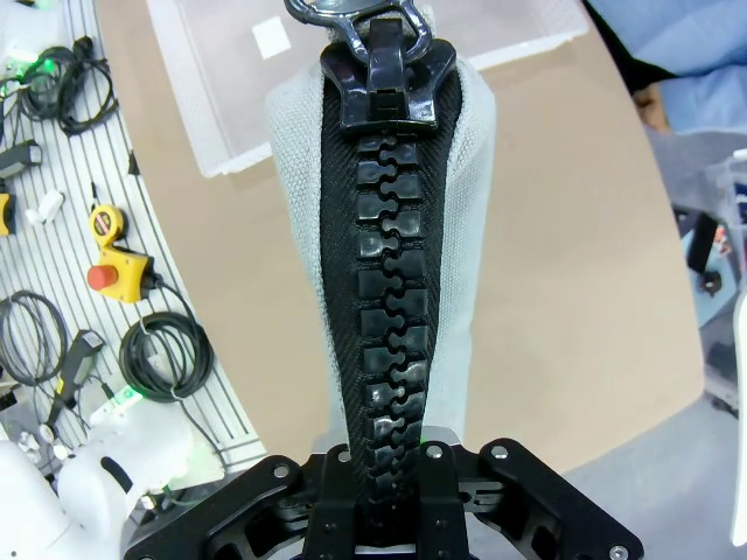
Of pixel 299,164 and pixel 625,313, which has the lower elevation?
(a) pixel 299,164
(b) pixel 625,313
(b) pixel 625,313
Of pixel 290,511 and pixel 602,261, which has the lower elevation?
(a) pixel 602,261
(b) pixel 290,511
(a) pixel 602,261
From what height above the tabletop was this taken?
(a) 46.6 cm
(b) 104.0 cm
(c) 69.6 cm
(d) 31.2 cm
(a) 46.6 cm
